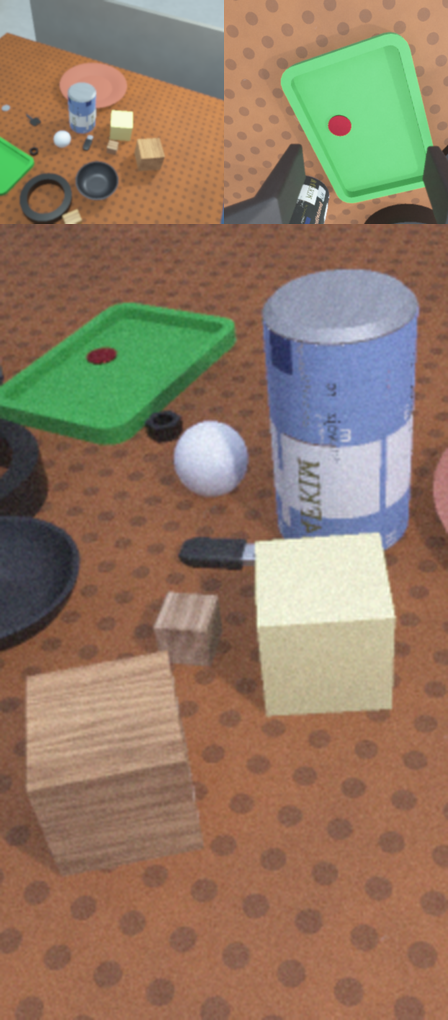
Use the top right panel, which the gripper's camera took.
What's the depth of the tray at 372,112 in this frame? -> 20.2 cm
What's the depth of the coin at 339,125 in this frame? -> 21.0 cm
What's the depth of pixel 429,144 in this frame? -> 19.9 cm
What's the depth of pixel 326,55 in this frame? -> 17.7 cm
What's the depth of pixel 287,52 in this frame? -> 19.2 cm
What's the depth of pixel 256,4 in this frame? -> 17.9 cm
